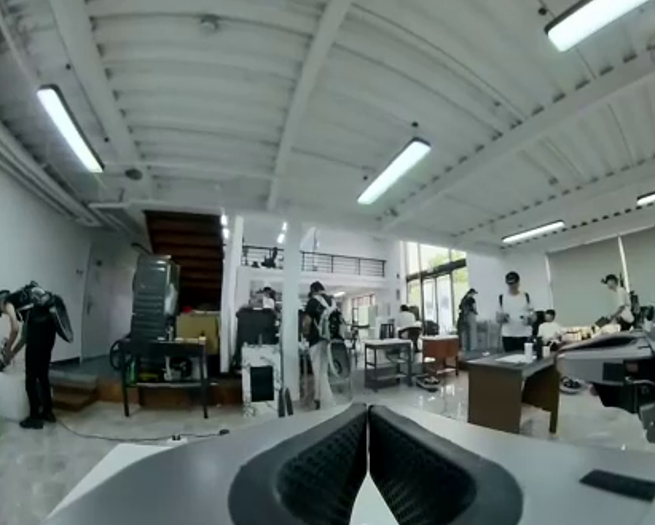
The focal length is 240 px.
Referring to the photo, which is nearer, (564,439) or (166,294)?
(564,439)

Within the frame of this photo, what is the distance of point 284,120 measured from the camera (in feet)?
6.68

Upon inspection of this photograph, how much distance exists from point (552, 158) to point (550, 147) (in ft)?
0.77

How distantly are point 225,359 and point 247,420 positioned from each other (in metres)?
1.00

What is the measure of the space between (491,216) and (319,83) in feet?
11.36

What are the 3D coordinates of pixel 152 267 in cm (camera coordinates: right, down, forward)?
(-237.5, 2.0, 296.3)

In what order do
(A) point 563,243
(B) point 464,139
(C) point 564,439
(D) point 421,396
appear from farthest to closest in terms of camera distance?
1. (A) point 563,243
2. (D) point 421,396
3. (B) point 464,139
4. (C) point 564,439

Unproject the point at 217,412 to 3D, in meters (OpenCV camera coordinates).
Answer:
(-1.350, 1.711, 2.430)

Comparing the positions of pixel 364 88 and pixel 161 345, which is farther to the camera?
pixel 161 345

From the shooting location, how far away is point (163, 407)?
239.3cm

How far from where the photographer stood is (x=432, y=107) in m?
1.72

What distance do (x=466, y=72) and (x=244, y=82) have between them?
64.15 inches

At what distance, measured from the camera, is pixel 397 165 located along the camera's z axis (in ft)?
6.85

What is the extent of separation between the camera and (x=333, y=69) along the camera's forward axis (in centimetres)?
150.8

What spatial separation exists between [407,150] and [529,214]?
2.89 metres

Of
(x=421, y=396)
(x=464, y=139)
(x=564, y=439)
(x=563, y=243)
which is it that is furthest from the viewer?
(x=563, y=243)

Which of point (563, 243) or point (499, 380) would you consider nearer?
point (499, 380)

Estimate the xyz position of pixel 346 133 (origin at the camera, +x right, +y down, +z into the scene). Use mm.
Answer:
(153, -1231, 2157)

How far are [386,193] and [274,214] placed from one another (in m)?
1.58

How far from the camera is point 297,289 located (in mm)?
3304

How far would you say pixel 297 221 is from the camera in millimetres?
3507

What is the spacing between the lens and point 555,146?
1700 millimetres

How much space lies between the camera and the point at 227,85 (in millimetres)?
1643
